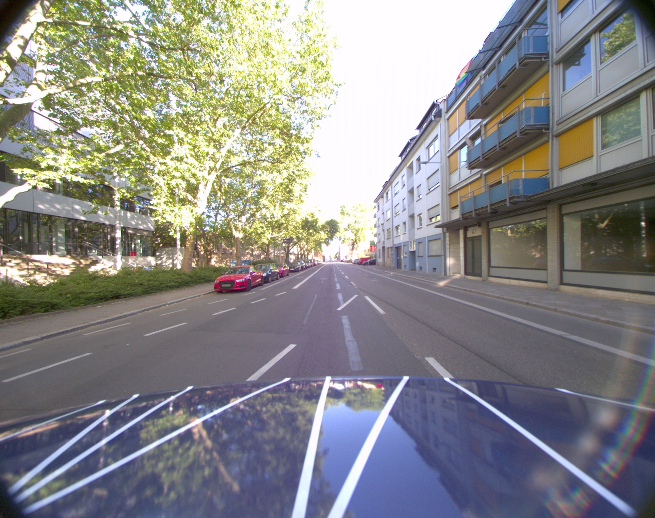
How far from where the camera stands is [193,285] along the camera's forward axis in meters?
14.3

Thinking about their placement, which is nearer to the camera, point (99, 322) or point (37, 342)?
point (37, 342)

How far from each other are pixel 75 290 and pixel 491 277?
18757mm

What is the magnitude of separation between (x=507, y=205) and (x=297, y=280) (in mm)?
14324

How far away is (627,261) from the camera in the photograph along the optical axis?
41.7 feet

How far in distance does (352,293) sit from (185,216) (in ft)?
34.3

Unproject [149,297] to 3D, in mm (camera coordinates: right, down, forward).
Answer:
(-8489, 1710, 10910)

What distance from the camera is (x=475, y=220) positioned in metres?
13.0

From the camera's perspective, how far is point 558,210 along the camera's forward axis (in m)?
8.80

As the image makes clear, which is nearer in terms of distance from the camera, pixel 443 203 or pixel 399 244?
pixel 443 203

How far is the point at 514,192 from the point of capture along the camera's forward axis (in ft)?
29.9

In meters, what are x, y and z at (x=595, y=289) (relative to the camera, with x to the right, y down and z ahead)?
(8.93, 0.94, 7.70)

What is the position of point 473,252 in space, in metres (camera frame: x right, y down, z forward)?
(8.90, -0.55, 14.19)

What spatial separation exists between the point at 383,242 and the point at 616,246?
92.4ft

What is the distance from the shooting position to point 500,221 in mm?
11860

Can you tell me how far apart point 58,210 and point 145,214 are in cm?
1307

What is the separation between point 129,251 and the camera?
86.3 ft

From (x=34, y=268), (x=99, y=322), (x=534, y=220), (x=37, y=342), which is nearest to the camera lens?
(x=37, y=342)

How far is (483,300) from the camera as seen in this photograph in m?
9.00

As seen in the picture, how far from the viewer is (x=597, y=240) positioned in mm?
12671

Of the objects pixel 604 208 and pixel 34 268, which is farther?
pixel 34 268

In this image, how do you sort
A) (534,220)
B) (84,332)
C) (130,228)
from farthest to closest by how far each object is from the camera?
1. (130,228)
2. (534,220)
3. (84,332)

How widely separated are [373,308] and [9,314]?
10.3 meters
